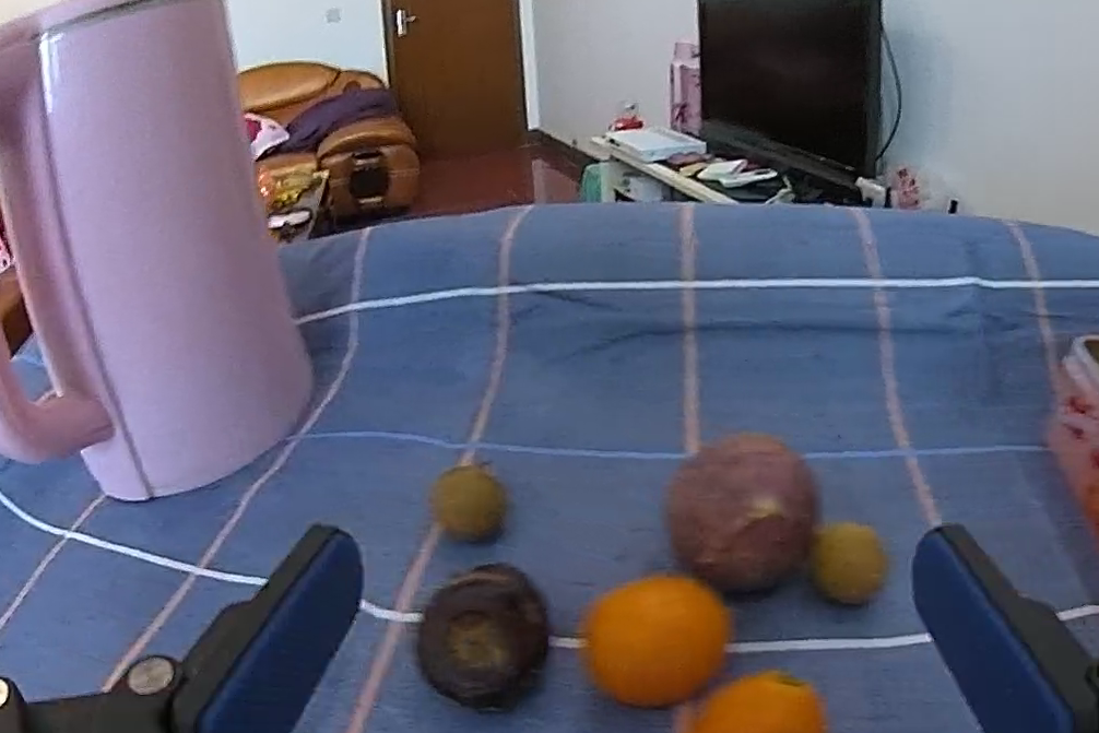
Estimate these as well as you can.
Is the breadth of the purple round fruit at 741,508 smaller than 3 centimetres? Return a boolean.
False
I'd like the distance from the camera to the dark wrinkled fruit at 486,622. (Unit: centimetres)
Roughly 16.6 centimetres from the viewpoint.
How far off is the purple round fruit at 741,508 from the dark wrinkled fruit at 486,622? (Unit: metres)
About 0.077 metres apart.
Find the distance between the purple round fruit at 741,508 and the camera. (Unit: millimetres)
About 182 millimetres from the camera.
